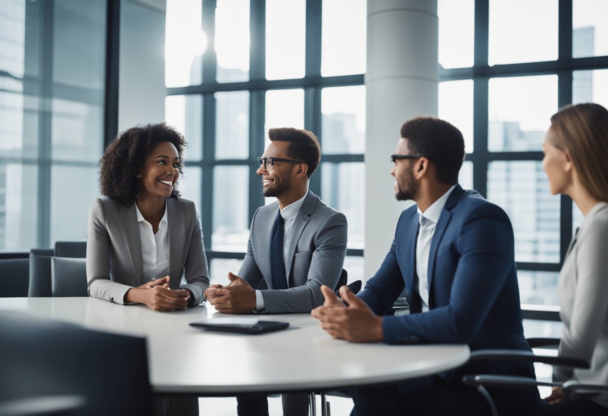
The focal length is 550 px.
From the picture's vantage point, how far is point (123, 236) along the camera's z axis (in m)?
2.51

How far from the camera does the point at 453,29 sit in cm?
577

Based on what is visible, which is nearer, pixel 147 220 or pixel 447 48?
pixel 147 220

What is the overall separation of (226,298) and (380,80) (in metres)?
3.72

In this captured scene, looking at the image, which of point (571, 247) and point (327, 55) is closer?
point (571, 247)

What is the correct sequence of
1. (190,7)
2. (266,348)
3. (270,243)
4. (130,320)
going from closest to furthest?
(266,348)
(130,320)
(270,243)
(190,7)

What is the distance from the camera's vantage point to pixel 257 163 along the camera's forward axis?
21.5ft

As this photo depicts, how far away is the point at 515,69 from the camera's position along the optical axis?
220 inches

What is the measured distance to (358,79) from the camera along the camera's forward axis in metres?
6.07

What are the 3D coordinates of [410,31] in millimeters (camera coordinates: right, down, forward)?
(1002, -1667, 5195)

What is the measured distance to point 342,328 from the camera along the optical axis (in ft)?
5.32

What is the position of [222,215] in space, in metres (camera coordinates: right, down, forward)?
(-1.00, 0.10, 6.77)

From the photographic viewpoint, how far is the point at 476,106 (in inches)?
226

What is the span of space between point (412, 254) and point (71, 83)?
4.50 m

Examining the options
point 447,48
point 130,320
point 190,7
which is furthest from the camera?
point 190,7

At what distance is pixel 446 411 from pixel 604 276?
64cm

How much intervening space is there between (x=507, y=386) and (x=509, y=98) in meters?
4.75

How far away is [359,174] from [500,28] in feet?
6.87

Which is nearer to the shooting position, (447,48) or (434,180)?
(434,180)

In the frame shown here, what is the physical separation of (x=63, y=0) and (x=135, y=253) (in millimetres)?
3808

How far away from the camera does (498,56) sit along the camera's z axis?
18.5 ft

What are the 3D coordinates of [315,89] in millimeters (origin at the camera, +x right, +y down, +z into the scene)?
(128, -1347, 6273)

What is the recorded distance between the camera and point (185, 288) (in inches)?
95.0
